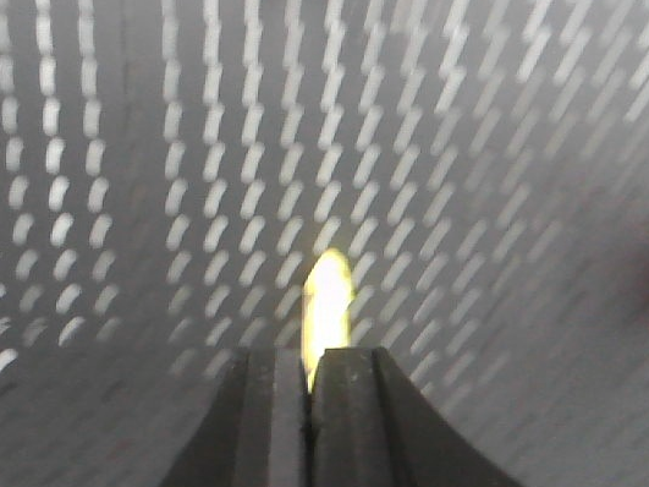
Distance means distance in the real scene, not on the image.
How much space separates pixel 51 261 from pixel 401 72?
0.557 feet

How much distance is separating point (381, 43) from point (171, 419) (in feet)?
0.640

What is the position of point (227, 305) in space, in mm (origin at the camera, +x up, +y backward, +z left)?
(-28, -270, 43)

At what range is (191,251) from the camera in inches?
10.42

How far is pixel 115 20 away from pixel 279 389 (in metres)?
0.190

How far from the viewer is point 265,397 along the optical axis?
9.3 cm

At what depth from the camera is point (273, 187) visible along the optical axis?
261 millimetres

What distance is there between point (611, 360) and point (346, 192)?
0.154 meters

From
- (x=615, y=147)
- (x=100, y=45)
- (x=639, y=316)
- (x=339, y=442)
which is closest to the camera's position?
(x=339, y=442)

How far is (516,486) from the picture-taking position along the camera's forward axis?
0.071 metres

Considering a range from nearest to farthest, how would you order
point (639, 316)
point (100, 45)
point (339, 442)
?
point (339, 442)
point (100, 45)
point (639, 316)

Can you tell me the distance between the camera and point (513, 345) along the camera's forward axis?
0.291 m

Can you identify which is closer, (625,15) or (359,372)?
(359,372)

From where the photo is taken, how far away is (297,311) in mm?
274

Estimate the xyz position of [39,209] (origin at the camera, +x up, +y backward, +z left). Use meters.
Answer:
(0.014, -0.258, 0.122)

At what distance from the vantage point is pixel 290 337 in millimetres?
278

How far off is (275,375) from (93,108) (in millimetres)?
190

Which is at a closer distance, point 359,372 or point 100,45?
point 359,372

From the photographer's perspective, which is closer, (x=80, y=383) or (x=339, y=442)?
(x=339, y=442)

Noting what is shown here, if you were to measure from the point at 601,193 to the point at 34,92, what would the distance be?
0.241 metres

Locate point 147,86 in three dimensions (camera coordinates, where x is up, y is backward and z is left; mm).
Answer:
(65, -247, 73)

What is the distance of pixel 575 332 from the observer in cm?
29.1

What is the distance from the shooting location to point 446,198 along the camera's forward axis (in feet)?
0.881
